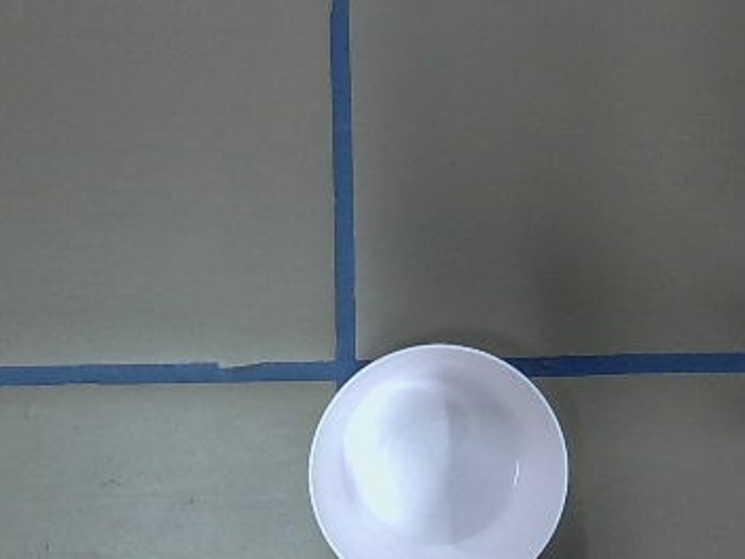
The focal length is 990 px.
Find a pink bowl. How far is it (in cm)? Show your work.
Location: (439, 473)
Endpoints: (310, 474), (570, 474)
Span in the image = 570 − 310 = 260 px
True span ≈ 12.2 cm
Distance = focal length × true span ÷ span in the image = 990 × 12.2 ÷ 260 = 46.5 cm
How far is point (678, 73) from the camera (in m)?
0.48
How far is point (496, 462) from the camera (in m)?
0.49
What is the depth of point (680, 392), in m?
0.49
